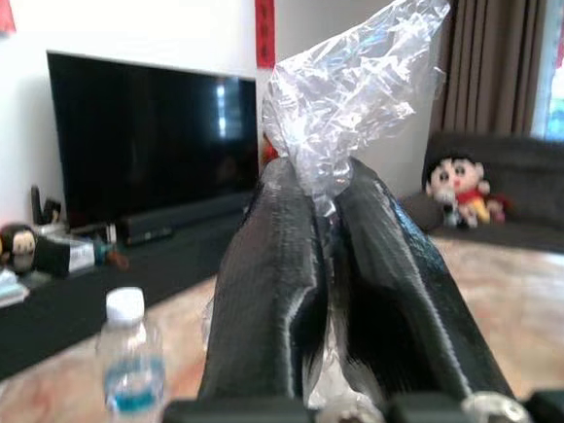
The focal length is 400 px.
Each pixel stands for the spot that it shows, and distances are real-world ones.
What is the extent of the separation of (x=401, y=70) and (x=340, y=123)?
0.019 m

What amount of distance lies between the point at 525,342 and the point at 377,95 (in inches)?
20.22

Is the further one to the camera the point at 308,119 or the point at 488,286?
the point at 488,286

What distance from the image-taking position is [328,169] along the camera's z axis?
77mm

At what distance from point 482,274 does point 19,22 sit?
1.526 m

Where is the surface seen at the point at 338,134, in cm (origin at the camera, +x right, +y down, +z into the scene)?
(1.2, -1.6, 8.1)

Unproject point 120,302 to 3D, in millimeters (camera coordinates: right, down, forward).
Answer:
(-124, 70, 297)

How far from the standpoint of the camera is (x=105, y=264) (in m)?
1.193

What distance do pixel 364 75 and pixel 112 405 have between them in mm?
334

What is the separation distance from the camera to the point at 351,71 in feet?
0.282

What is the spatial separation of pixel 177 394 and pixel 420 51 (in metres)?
0.420

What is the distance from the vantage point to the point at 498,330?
50.9 centimetres

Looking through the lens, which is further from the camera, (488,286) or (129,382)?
(488,286)

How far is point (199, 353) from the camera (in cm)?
47.8

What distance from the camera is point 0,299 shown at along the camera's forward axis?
928 mm

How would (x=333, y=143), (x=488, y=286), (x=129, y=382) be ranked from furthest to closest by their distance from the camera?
(x=488, y=286) → (x=129, y=382) → (x=333, y=143)

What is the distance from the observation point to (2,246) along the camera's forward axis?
124.1 cm

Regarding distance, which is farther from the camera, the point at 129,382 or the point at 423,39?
the point at 129,382

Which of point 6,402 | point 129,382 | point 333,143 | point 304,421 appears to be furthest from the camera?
point 6,402

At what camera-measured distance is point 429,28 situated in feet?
0.303

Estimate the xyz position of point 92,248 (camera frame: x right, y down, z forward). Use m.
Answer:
(-0.581, 0.113, 1.189)

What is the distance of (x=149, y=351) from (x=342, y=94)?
0.987 ft

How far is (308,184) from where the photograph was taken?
75 mm
